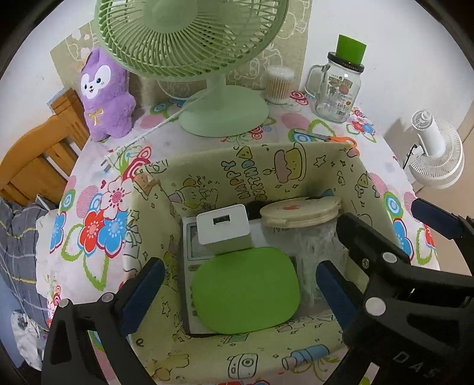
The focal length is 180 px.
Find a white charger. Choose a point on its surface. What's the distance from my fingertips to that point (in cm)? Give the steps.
Where the fingertips would meet: at (238, 254), depth ≈ 13.1 cm
White charger: at (224, 229), depth ≈ 13.3 cm
Ahead = object depth − fingertip depth = 13.3 − 13.1 = 0.2 cm
Right of the fingertips ≈ -1.1 cm
Down from the fingertips ≈ -1.8 cm
Distance = √(ahead² + right² + down²) = √(0.2² + (-1.1)² + (-1.8)²) = 2.1 cm
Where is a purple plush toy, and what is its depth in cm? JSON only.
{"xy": [105, 94], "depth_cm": 22.3}
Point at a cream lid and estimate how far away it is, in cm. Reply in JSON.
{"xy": [301, 211], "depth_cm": 13.9}
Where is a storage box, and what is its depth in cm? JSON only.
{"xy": [299, 160], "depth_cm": 15.2}
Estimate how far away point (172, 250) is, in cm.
16.3
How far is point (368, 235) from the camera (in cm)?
7.3
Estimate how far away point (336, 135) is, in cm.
29.3
